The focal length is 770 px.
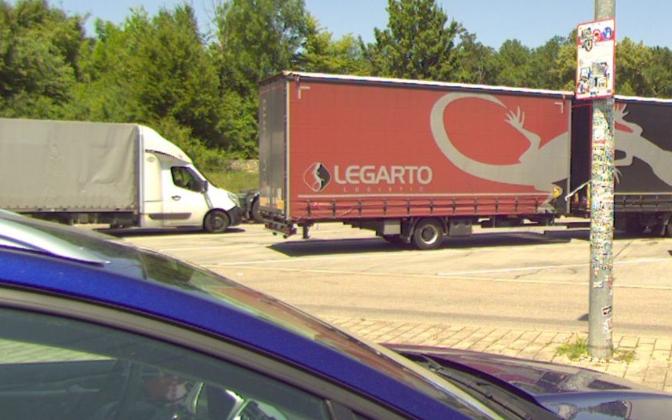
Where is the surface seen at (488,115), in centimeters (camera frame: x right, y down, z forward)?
(391, -233, 1949)

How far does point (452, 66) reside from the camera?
47783 millimetres

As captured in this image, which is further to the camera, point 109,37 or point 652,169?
point 109,37

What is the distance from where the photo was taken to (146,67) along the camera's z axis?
39286 mm

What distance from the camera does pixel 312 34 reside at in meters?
42.9

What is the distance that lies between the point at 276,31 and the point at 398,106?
992 inches

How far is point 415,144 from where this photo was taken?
62.0ft

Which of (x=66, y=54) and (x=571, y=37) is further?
(x=66, y=54)

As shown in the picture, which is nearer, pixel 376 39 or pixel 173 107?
pixel 173 107

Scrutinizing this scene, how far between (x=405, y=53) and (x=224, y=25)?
391 inches

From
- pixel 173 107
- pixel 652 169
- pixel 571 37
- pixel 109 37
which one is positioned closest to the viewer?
pixel 571 37

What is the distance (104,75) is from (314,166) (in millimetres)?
29766

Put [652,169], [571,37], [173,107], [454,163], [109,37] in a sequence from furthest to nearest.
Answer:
1. [109,37]
2. [173,107]
3. [652,169]
4. [454,163]
5. [571,37]

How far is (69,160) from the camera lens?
76.9 ft

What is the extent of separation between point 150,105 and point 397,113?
23.3m

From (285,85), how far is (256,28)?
84.3ft

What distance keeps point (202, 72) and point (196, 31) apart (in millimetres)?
9515

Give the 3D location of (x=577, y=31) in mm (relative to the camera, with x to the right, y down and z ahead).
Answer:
(2032, -1469, 6299)

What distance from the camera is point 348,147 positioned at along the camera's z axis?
18.4m

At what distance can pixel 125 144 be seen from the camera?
23845 millimetres

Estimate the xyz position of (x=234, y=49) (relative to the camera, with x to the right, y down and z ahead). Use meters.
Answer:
(-5.12, -8.15, 42.93)

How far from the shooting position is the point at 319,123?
18.1 metres

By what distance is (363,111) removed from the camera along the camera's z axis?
18.5m
